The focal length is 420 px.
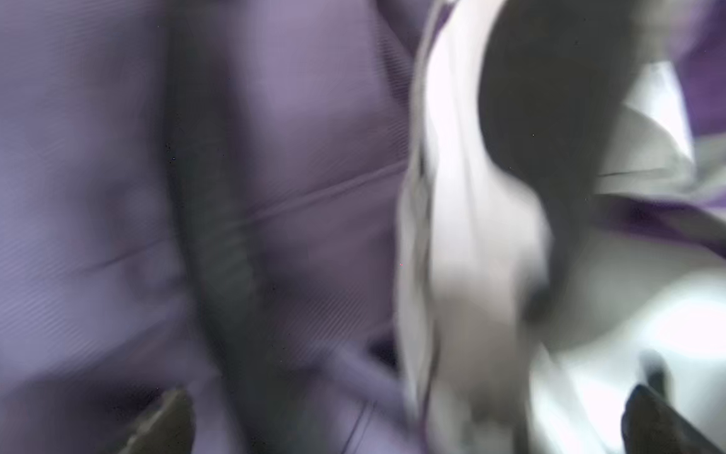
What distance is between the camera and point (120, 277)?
0.420 ft

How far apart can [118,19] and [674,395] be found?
0.187m

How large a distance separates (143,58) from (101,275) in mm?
61

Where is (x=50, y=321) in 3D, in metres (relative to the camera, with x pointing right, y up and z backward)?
(-0.078, -0.021, -0.120)

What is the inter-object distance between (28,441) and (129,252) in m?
0.045

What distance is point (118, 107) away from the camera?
12.7 cm

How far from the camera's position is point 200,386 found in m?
0.139

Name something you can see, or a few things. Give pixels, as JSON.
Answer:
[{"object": "dark band", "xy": [209, 136]}]

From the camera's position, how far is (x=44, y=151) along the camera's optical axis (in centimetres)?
11.4

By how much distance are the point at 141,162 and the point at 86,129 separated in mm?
16

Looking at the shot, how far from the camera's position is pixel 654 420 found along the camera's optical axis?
0.274 feet

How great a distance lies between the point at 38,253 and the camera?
11.6cm

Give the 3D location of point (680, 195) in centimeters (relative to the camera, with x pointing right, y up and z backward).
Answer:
(10.7, 1.0, -13.2)

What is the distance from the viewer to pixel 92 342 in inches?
4.90

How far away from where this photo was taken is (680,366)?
4.58 inches
